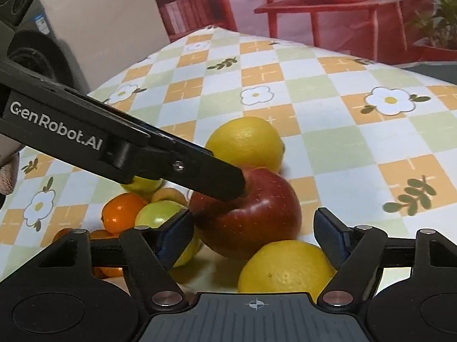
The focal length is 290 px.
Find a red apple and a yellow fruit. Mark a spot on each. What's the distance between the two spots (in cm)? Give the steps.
Red apple: at (235, 229), depth ≈ 13.6 cm
Yellow fruit: at (247, 139), depth ≈ 20.8 cm
Difference in the image plane ≈ 4.5 cm
Depth difference = 20.8 − 13.6 = 7.2 cm
Distance = √(difference in the image plane² + depth difference²) = √(4.5² + 7.2²) = 8.5 cm
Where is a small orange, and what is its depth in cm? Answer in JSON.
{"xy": [120, 211], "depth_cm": 19.9}
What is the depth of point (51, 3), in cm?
94.5
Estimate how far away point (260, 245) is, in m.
0.14
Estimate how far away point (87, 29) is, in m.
1.05
